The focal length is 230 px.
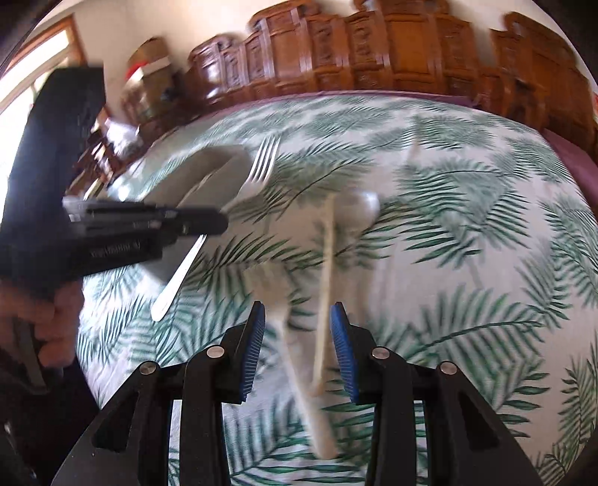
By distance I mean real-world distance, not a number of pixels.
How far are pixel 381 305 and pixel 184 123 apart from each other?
6.636ft

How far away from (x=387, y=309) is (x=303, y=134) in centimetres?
35.3

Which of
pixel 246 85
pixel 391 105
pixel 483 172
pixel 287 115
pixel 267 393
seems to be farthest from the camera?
pixel 246 85

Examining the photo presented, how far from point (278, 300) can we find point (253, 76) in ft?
5.282

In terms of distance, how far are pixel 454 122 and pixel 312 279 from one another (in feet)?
1.407

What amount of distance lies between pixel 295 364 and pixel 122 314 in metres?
0.222

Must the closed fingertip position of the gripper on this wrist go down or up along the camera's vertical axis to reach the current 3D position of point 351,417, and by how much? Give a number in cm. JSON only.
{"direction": "down", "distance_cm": 6.5}

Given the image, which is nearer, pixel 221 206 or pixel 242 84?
pixel 221 206

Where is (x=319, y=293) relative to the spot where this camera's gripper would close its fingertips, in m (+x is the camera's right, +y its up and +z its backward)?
(0.016, 0.005, -0.047)

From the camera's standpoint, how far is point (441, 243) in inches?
6.82

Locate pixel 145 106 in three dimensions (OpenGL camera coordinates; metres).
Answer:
(-1.304, 1.253, -1.354)

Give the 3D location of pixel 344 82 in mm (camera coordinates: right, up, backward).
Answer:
(253, 921, -982)

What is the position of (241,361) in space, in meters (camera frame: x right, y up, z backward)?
(-0.020, -0.039, -0.074)

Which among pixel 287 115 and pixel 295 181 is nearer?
pixel 295 181

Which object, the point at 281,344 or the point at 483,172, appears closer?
the point at 281,344

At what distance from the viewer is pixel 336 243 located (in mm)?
204

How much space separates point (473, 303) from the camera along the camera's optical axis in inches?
5.25

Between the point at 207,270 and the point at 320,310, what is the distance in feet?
0.407

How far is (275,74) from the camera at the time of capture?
1125 mm

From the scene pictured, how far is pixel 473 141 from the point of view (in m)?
0.267

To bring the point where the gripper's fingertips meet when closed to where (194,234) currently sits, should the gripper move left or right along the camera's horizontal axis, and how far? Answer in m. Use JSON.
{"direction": "left", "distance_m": 0.070}

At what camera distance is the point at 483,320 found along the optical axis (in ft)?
0.402

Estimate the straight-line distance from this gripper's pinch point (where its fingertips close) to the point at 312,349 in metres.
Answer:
0.037

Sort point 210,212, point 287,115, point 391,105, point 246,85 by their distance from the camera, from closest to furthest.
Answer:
point 210,212
point 391,105
point 287,115
point 246,85

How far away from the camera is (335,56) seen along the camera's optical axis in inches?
35.43

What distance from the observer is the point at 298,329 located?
161 millimetres

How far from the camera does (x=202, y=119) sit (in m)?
1.413
